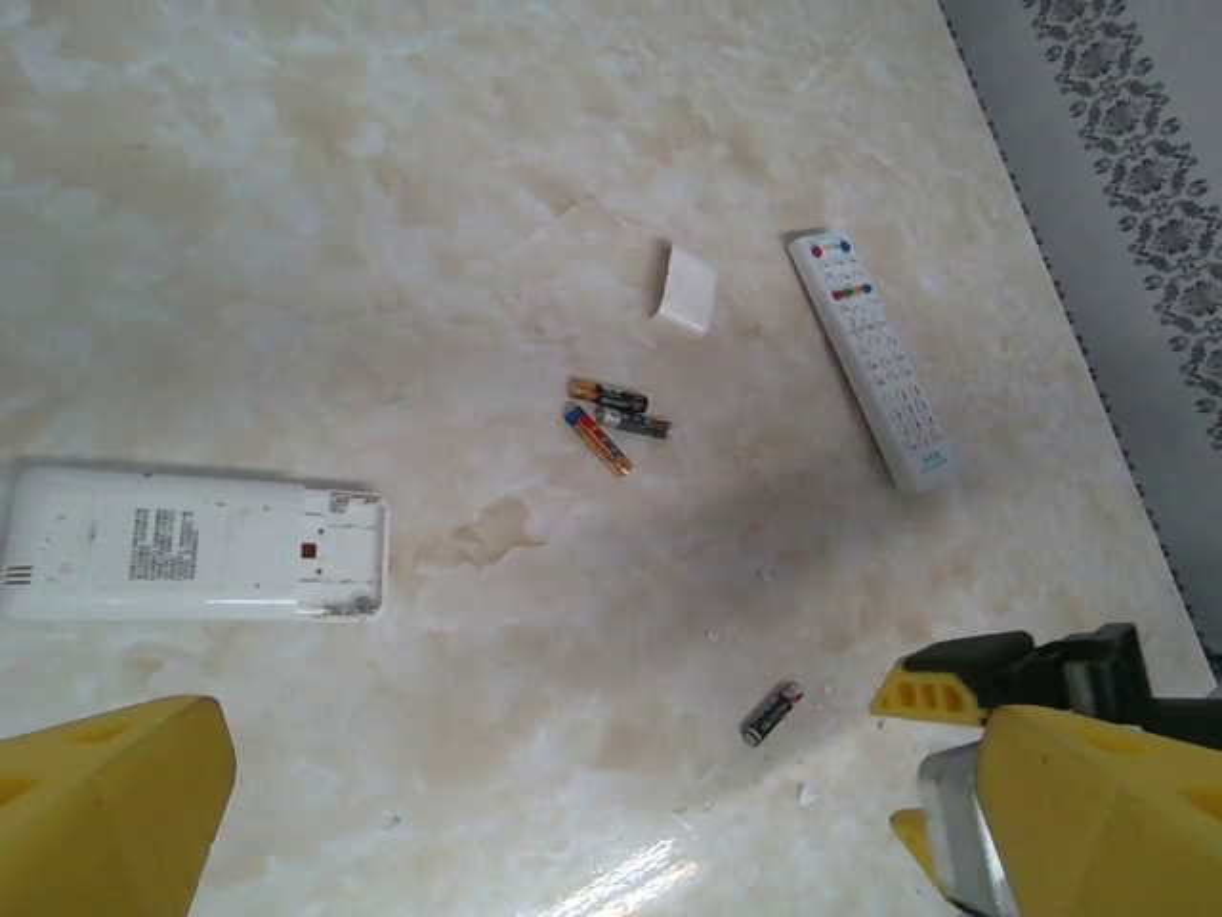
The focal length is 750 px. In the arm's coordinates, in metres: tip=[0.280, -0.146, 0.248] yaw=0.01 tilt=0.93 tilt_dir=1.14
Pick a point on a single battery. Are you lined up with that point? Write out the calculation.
Single battery: pixel (768, 711)
Spot straight below the gripper: (294, 737)
Offset right in the image ≈ 0.229 m
Offset up in the image ≈ 0.016 m
Image right, in the arm's axes = (cos(yaw), sin(yaw)) = (cos(0.01), sin(0.01)) = (1.000, 0.010)
Image up, in the arm's axes = (-sin(yaw), cos(yaw)) = (-0.010, 1.000)
Move = offset right × image right + offset up × image up = 0.229 × (1.000, 0.010) + 0.016 × (-0.010, 1.000) = (0.229, 0.018) m
Target = tip + move = (0.280, -0.146) + (0.229, 0.018) = (0.509, -0.128) m
Distance to move = √(0.229² + 0.018²) = 0.230 m
Lined up (within 0.02 m)? 0.230 ≥ 0.02, so no
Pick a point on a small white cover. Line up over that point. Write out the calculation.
Small white cover: pixel (684, 291)
Spot straight below the gripper: (294, 737)
Offset right in the image ≈ 0.176 m
Offset up in the image ≈ 0.245 m
Image right, in the arm's axes = (cos(yaw), sin(yaw)) = (cos(0.01), sin(0.01)) = (1.000, 0.010)
Image up, in the arm's axes = (-sin(yaw), cos(yaw)) = (-0.010, 1.000)
Move = offset right × image right + offset up × image up = 0.176 × (1.000, 0.010) + 0.245 × (-0.010, 1.000) = (0.174, 0.247) m
Target = tip + move = (0.280, -0.146) + (0.174, 0.247) = (0.454, 0.101) m
Distance to move = √(0.174² + 0.247²) = 0.302 m
Lined up before the move (within 0.02 m)? 0.302 ≥ 0.02, so no
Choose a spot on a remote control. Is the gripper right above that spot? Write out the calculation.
Remote control: pixel (873, 358)
Spot straight below the gripper: (294, 737)
Offset right in the image ≈ 0.316 m
Offset up in the image ≈ 0.234 m
Image right, in the arm's axes = (cos(yaw), sin(yaw)) = (cos(0.01), sin(0.01)) = (1.000, 0.010)
Image up, in the arm's axes = (-sin(yaw), cos(yaw)) = (-0.010, 1.000)
Move = offset right × image right + offset up × image up = 0.316 × (1.000, 0.010) + 0.234 × (-0.010, 1.000) = (0.314, 0.237) m
Target = tip + move = (0.280, -0.146) + (0.314, 0.237) = (0.594, 0.091) m
Distance to move = √(0.314² + 0.237²) = 0.393 m
Lined up (within 0.02 m)? 0.393 ≥ 0.02, so no
